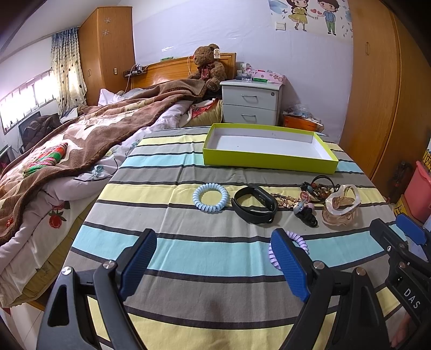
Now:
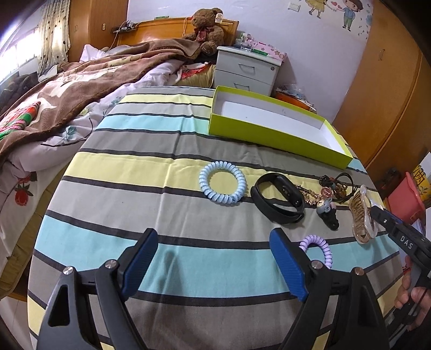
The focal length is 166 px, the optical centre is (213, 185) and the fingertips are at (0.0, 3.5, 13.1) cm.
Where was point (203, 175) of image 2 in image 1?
[196, 194]
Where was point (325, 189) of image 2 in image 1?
[303, 193]
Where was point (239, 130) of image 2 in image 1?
[227, 159]
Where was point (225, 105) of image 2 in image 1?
[221, 139]
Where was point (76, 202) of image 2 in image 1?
[107, 215]
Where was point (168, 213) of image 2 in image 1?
[169, 219]
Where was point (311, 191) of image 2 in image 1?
[290, 196]
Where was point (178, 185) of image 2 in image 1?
[178, 201]
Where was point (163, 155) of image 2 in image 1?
[169, 183]
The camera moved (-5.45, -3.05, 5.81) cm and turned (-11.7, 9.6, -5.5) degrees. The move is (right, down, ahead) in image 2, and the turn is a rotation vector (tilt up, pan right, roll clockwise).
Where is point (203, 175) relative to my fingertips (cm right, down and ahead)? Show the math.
Same point in image 1: (196, 194)
Lens distortion: small
With the camera's turn undone = (196, 194) rotated by (11.7, -9.6, 5.5) degrees = (168, 156)
Disparity in x = 168 - 203 = -35 px
Pixels from centre = 168 - 213 = -45 px
Depth = (focal length * move right - pixels from centre * move ahead) / disparity = (166 * (-5.45) - (-45) * 5.81) / (-35) = (-904.7 - (-261.45)) / (-35) = -643.25 / (-35) = 18.4 cm
Right of the camera = (x - centre x) * depth / focal length = (203 - 213) * 18.4 / 166 = -1.1 cm
Down from the camera = (y - centre y) * depth / focal length = (175 - 185) * 18.4 / 166 = -1.1 cm
From the fingertips = (right, down, depth) - fingertips = (-1.1, -1.1, 18.4) - (0.0, 3.5, 13.1) = (-1.1, -4.6, 5.3) cm
Between the fingers? no
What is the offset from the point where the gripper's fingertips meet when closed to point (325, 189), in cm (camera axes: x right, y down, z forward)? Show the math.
Same point in image 1: (303, 193)
Lens distortion: too large to triangulate
Depth by eye ~ 18.9 cm
Right of the camera ~ 15.4 cm
Down from the camera ~ 0.6 cm
From the fingertips = (right, down, depth) - fingertips = (15.4, 0.6, 18.9) - (0.0, 3.5, 13.1) = (15.4, -2.9, 5.8) cm
Between the fingers? no
